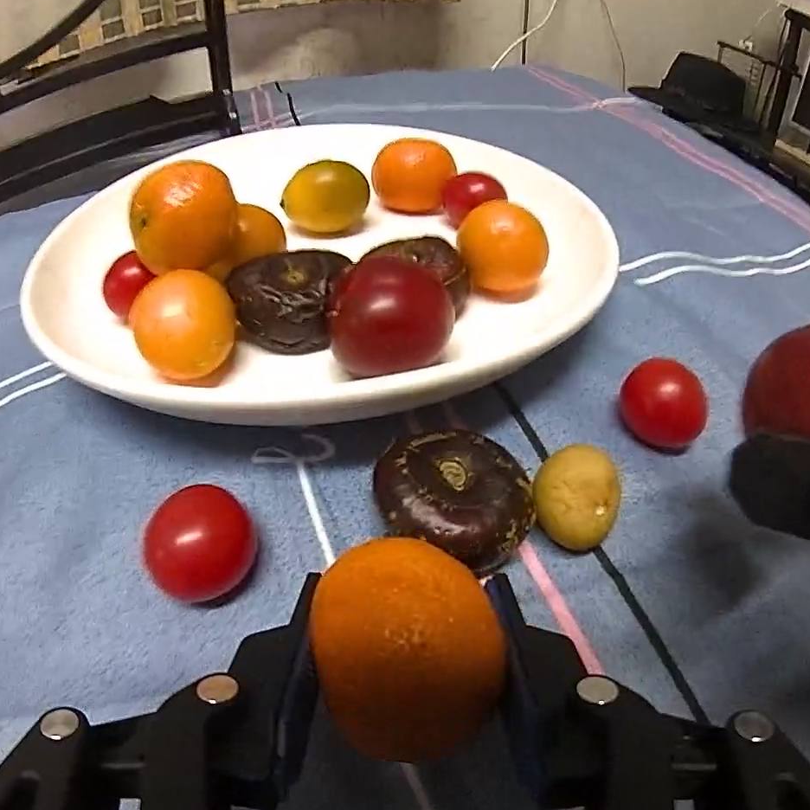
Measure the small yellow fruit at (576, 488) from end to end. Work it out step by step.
Real span: about 2.9 cm
Edge pixels: (571, 444), (584, 552)
Apparent span = sqrt((584 - 571)^2 + (552 - 444)^2) = 109 px
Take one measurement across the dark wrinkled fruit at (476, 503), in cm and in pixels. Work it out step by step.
Real span: about 4.3 cm
Edge pixels: (381, 457), (530, 529)
Apparent span = sqrt((530 - 381)^2 + (529 - 457)^2) = 165 px
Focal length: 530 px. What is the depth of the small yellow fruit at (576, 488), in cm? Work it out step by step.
Depth = focal length * real span / apparent span = 530 * 2.9 / 109 = 14.1 cm
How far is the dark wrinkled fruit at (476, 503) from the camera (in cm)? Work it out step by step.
Depth = focal length * real span / apparent span = 530 * 4.3 / 165 = 13.8 cm
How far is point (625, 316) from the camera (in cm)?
21.1
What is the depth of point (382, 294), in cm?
14.6
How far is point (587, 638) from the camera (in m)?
0.13
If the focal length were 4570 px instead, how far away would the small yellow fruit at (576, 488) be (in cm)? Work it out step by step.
Depth = focal length * real span / apparent span = 4570 * 2.9 / 109 = 121.6 cm
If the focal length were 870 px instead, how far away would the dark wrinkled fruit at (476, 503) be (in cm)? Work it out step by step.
Depth = focal length * real span / apparent span = 870 * 4.3 / 165 = 22.7 cm
